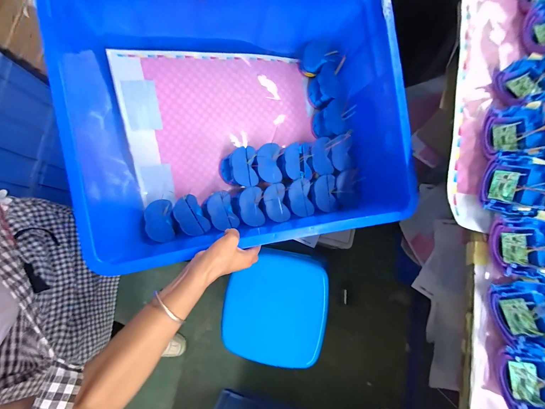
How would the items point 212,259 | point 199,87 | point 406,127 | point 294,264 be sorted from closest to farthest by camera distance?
point 212,259
point 406,127
point 199,87
point 294,264

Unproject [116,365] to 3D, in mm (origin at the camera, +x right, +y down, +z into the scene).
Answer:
(-182, 187, 290)

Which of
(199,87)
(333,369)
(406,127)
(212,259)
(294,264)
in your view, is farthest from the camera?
(333,369)

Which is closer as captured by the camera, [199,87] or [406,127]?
[406,127]

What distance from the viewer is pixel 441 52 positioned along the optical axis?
1084 millimetres

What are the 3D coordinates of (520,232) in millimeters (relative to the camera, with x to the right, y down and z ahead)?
(358, 41, 361)

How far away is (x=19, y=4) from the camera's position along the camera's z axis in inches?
37.70

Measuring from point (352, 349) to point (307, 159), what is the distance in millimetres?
929

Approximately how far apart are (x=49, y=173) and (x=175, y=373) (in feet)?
3.411

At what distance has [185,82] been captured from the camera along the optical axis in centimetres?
59.6

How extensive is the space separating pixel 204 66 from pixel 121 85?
190 mm

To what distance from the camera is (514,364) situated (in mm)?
338

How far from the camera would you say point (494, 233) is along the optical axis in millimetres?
368

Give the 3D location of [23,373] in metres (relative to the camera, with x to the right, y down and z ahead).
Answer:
(-0.227, 0.154, 0.227)

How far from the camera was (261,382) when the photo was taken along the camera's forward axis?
1058 mm

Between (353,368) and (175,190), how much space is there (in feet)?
3.410

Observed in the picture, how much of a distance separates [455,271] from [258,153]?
1.712ft

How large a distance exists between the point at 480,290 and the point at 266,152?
47.9cm

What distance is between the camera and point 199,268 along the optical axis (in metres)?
0.366

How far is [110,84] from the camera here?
1.844ft

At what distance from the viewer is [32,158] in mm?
1034

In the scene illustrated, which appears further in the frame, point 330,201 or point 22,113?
point 22,113
